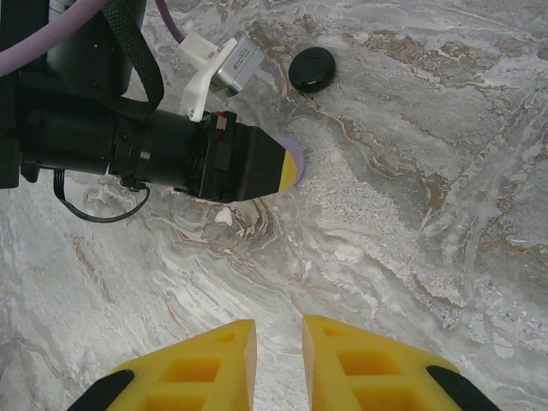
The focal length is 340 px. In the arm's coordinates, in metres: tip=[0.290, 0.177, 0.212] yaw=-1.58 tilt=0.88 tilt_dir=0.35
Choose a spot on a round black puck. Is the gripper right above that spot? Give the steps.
Round black puck: pixel (312, 69)
Where the gripper would land: (374, 330)
Gap right in the image ≈ -0.028 m
Gap up in the image ≈ 0.247 m
Image right, in the arm's axes = (cos(yaw), sin(yaw)) = (cos(-1.58), sin(-1.58)) = (-0.009, -1.000)
Image up, in the arm's axes = (-sin(yaw), cos(yaw)) = (1.000, -0.009)
Move = gap right × image right + gap up × image up = -0.028 × (-0.009, -1.000) + 0.247 × (1.000, -0.009) = (0.247, 0.026) m
Target = tip + move = (0.290, 0.177) + (0.247, 0.026) = (0.537, 0.203) m
Distance to move = √(0.247² + 0.026²) = 0.248 m
Lined up (within 0.02 m)? 0.248 ≥ 0.02, so no
